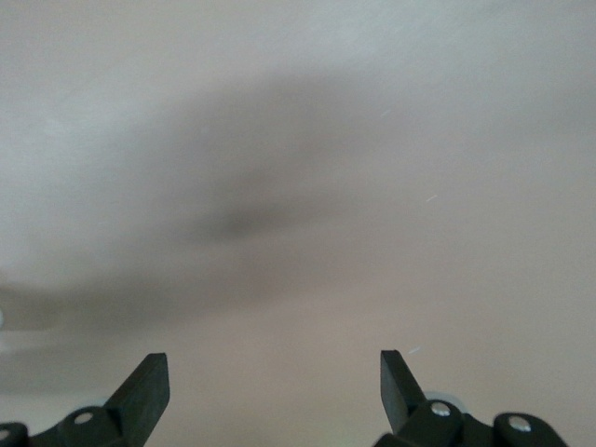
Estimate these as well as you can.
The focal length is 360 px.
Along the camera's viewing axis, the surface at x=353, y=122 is 38.3 centimetres out.
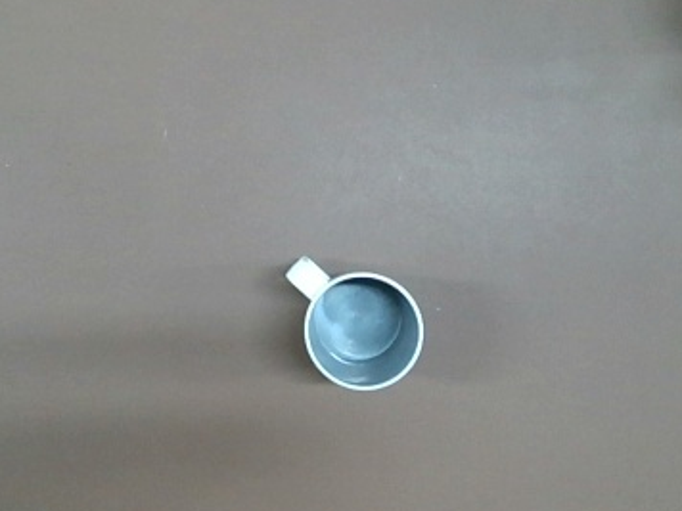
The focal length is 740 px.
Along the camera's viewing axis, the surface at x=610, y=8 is 60.2 centimetres out.
